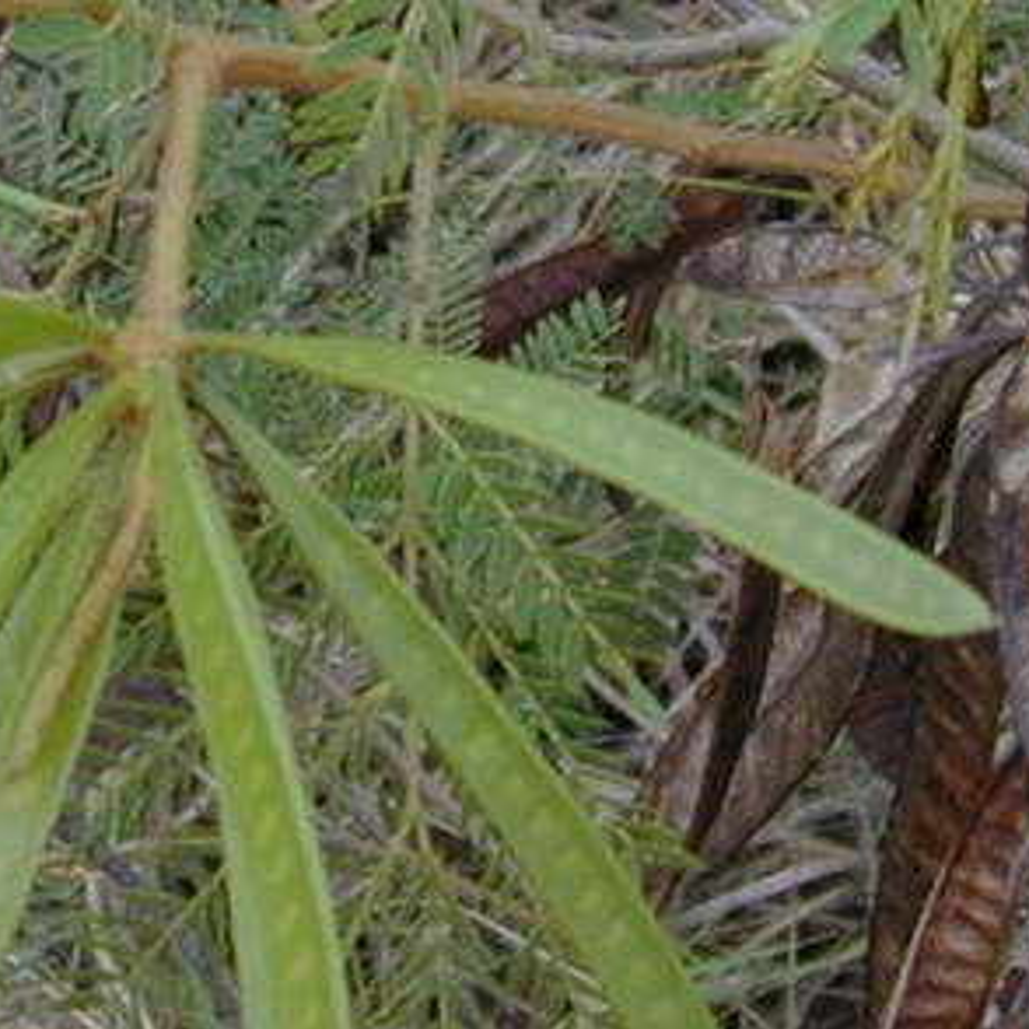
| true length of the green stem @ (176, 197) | 39 millimetres. |
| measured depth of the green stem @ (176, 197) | 550 millimetres. |
